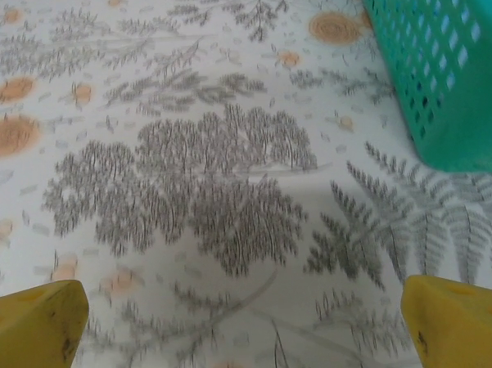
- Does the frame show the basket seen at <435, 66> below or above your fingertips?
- Above
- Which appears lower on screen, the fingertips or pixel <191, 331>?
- Pixel <191, 331>
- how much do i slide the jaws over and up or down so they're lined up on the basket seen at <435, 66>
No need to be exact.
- Right: 95 mm; up: 53 mm
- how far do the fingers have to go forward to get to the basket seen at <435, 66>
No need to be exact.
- About 92 mm
